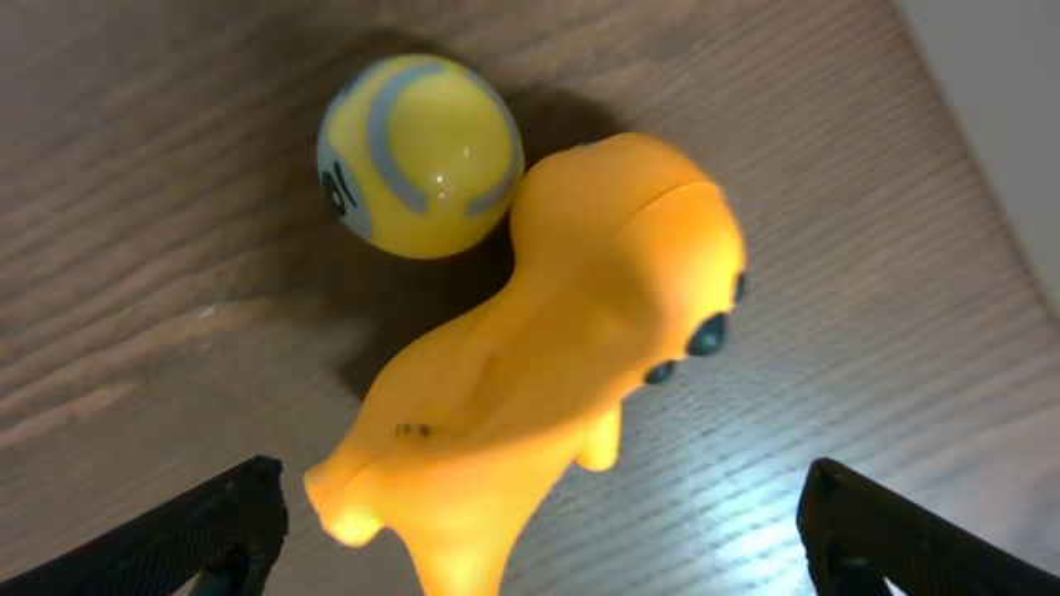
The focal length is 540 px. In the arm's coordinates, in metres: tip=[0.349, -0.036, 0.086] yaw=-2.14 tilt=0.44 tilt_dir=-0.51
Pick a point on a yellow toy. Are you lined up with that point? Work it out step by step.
Yellow toy: at (491, 408)
Where the gripper would land: (534, 435)
Gap right in the picture ≈ -0.011 m
Gap up in the picture ≈ 0.006 m
Picture right, in the arm's axes = (cos(yaw), sin(yaw)) = (cos(-2.14), sin(-2.14)) = (-0.539, -0.842)
Picture up, in the arm's axes = (-sin(yaw), cos(yaw)) = (0.842, -0.539)
Move = gap right × picture right + gap up × picture up = -0.011 × (-0.539, -0.842) + 0.006 × (0.842, -0.539) = (0.011, 0.006) m
Target = tip + move = (0.349, -0.036) + (0.011, 0.006) = (0.360, -0.030) m
Length of the move = √(0.011² + 0.006²) = 0.013 m
Lined up (within 0.02 m)? 0.013 < 0.02, so yes
